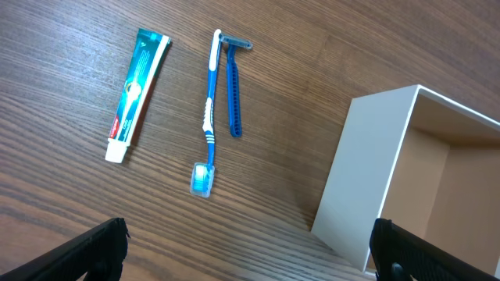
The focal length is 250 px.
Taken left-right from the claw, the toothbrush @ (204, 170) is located 2.0 inches to the left.
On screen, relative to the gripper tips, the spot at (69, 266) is lower.
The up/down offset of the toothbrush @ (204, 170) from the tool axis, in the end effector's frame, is 3.2 inches down.
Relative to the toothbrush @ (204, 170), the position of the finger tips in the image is lower.
